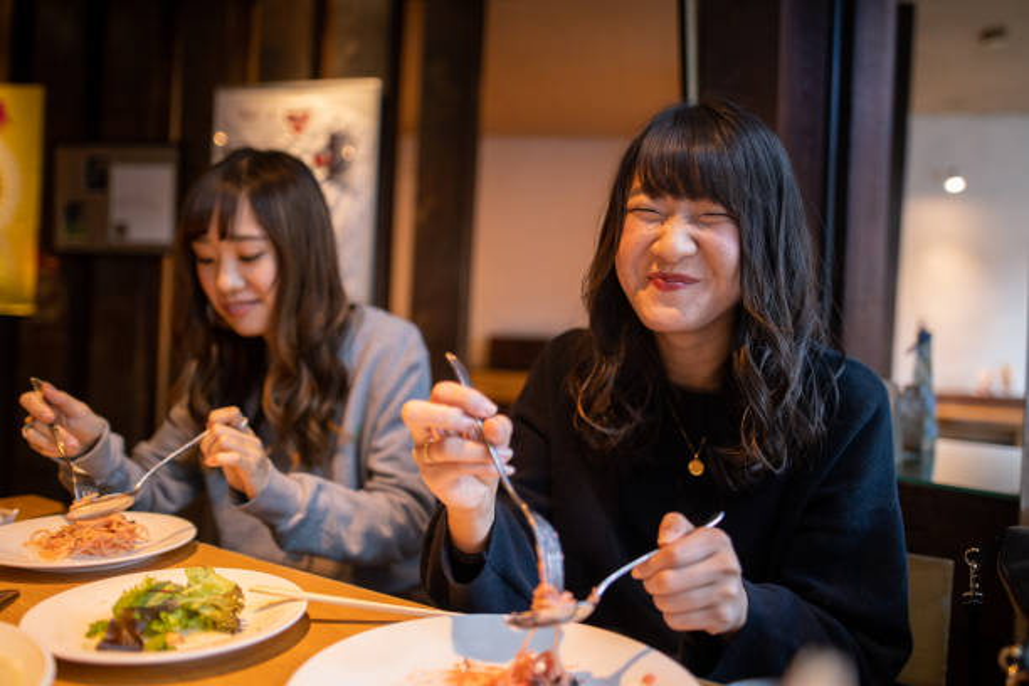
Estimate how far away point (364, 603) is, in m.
0.853
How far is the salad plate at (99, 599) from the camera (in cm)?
78.3
